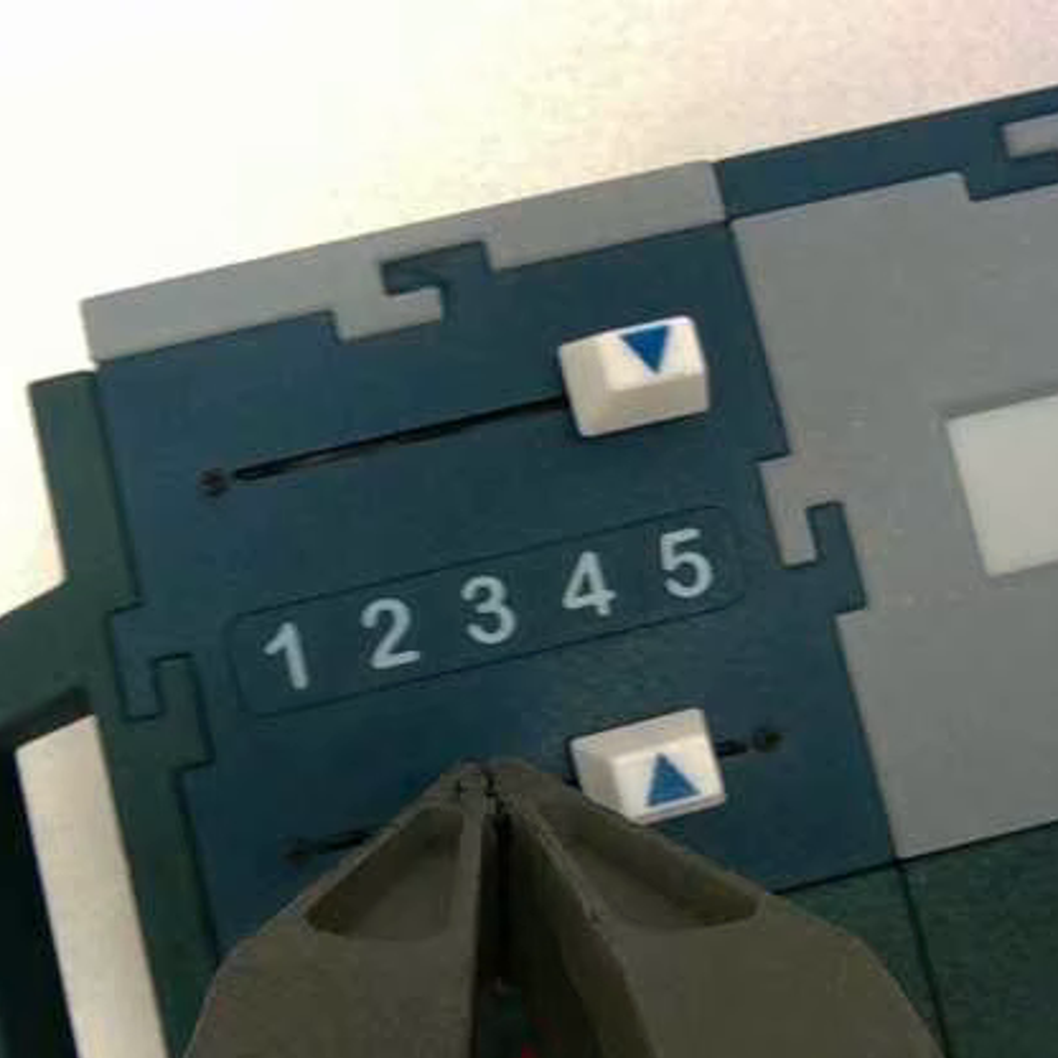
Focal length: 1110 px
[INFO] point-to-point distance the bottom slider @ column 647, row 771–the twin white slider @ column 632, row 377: 2.1 inches
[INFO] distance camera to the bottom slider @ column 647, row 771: 5.8 inches
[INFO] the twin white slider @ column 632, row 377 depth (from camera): 5.9 inches
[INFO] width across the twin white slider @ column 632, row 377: 0.8 inches
